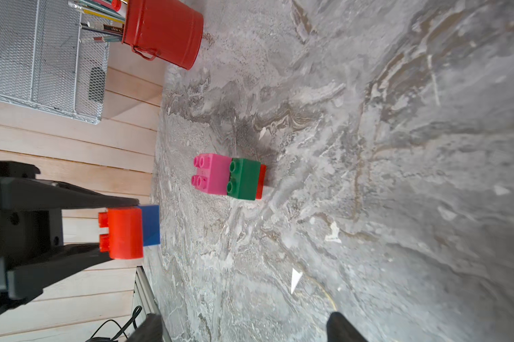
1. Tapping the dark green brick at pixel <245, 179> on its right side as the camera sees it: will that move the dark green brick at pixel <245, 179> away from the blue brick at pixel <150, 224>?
no
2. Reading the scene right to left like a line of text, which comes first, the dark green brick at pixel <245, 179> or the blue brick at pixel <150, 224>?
the dark green brick
